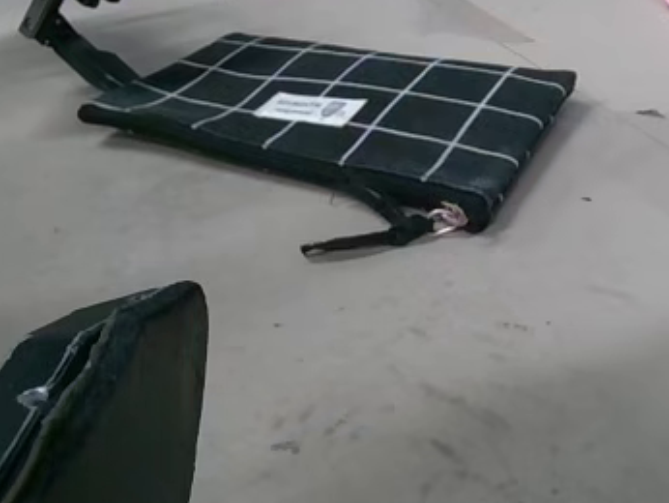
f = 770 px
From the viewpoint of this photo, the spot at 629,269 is 0.27 metres away.
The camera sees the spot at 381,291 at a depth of 0.27 metres.
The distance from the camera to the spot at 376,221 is 0.31 metres.
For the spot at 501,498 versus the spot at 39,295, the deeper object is the spot at 39,295.
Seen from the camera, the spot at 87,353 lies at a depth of 0.07 metres.
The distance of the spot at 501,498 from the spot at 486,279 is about 0.09 metres.
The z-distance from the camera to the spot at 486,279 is 0.27 metres.
